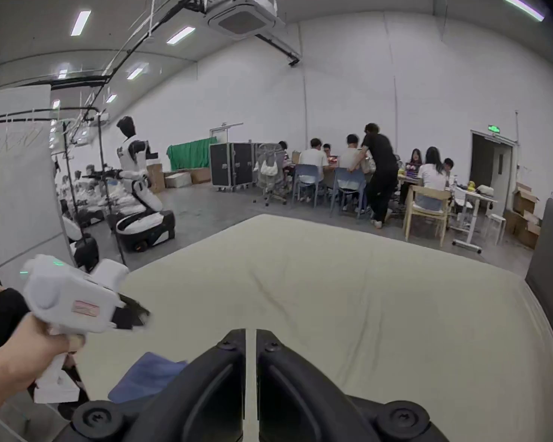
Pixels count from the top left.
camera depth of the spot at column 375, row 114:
487 cm
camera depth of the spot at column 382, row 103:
467 cm
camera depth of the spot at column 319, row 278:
80 cm
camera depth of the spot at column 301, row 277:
81 cm
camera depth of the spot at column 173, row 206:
428 cm
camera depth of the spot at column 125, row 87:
696 cm
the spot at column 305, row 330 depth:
55 cm
